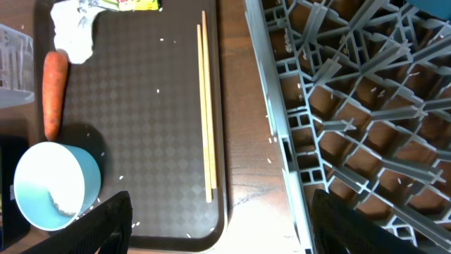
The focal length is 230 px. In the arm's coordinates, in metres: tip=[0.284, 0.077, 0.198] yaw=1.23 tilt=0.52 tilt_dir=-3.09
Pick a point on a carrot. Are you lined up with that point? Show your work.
Carrot: pixel (55, 63)
Going straight down, the gripper lands at: (258, 160)
Offset right in the picture: about -0.296 m
Offset up in the picture: about 0.139 m
Picture right, in the arm's axes = (cos(yaw), sin(yaw)) = (cos(1.23), sin(1.23)) = (0.334, 0.942)
Picture up, in the arm's axes = (-sin(yaw), cos(yaw)) = (-0.942, 0.334)
Move = offset right * picture right + offset up * picture up = -0.296 * (0.334, 0.942) + 0.139 * (-0.942, 0.334) = (-0.230, -0.232) m
Goal = tip + move = (0.284, 0.077) + (-0.230, -0.232) = (0.054, -0.155) m
Distance to move = sqrt((-0.230)^2 + (-0.232)^2) = 0.327 m
Lined up (within 0.02 m)? 0.327 >= 0.02, so no
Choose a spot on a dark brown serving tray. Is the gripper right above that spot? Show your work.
Dark brown serving tray: pixel (132, 116)
Going straight down, the gripper lands at: (258, 160)
Offset right in the picture: about -0.183 m
Offset up in the picture: about 0.060 m
Picture right, in the arm's axes = (cos(yaw), sin(yaw)) = (cos(1.23), sin(1.23)) = (0.334, 0.942)
Picture up, in the arm's axes = (-sin(yaw), cos(yaw)) = (-0.942, 0.334)
Move = offset right * picture right + offset up * picture up = -0.183 * (0.334, 0.942) + 0.060 * (-0.942, 0.334) = (-0.118, -0.152) m
Goal = tip + move = (0.284, 0.077) + (-0.118, -0.152) = (0.166, -0.075) m
Distance to move = sqrt((-0.118)^2 + (-0.152)^2) = 0.192 m
Lined up (within 0.02 m)? 0.192 >= 0.02, so no
